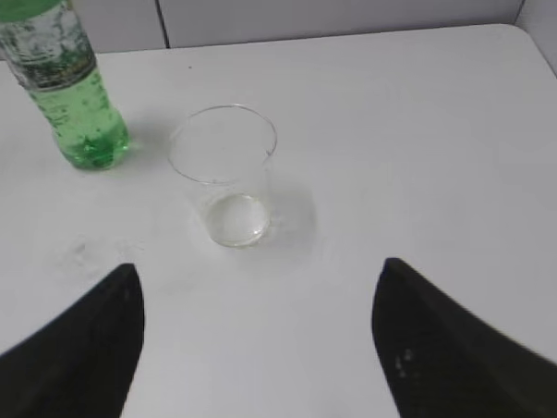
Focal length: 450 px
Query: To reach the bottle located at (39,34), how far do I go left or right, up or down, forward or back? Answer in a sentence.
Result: The end effector reaches the bottle with its fingertips after moving 0.139 metres left, 0.051 metres up and 0.221 metres forward.
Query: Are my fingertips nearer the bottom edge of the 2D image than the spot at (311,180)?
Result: Yes.
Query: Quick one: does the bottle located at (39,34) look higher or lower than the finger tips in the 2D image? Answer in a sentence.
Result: In the 2D image, the bottle located at (39,34) appears higher than the finger tips.
